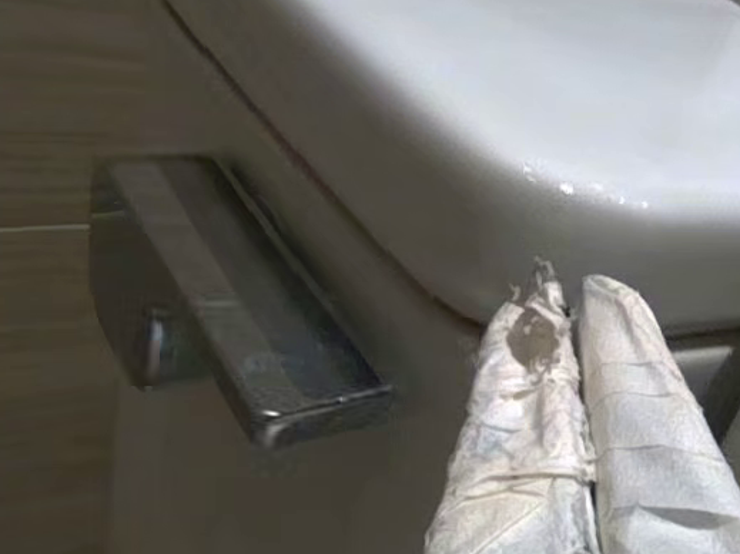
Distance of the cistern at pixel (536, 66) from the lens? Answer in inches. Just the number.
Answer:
7.2
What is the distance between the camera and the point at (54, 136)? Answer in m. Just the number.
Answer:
0.378
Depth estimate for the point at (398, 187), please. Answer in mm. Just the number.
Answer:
163
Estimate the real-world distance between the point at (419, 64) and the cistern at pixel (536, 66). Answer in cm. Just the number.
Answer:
2.8
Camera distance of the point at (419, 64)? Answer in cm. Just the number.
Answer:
17.0
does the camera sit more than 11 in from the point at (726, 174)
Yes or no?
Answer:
No
